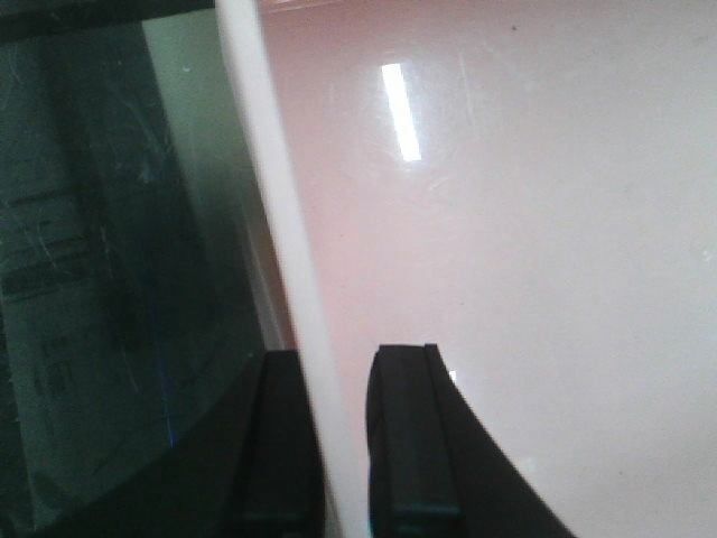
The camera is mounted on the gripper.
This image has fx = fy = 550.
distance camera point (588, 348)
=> about 0.217 metres
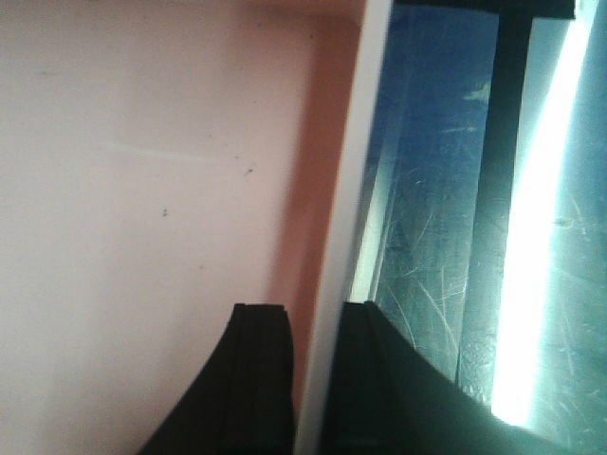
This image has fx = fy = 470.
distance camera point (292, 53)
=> about 0.197 metres
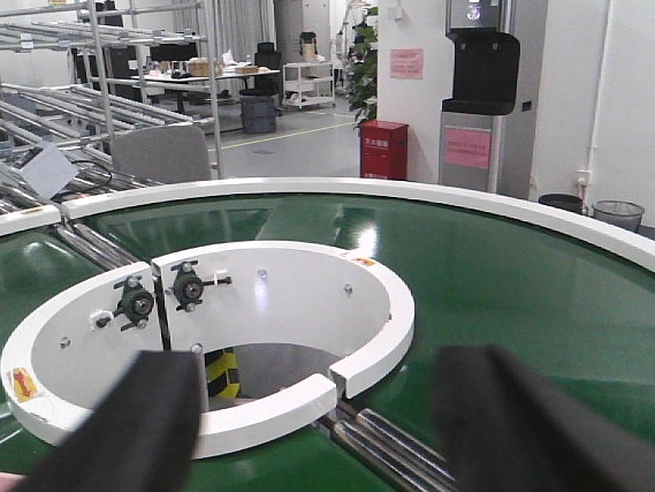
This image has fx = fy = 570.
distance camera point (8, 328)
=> about 0.955 metres
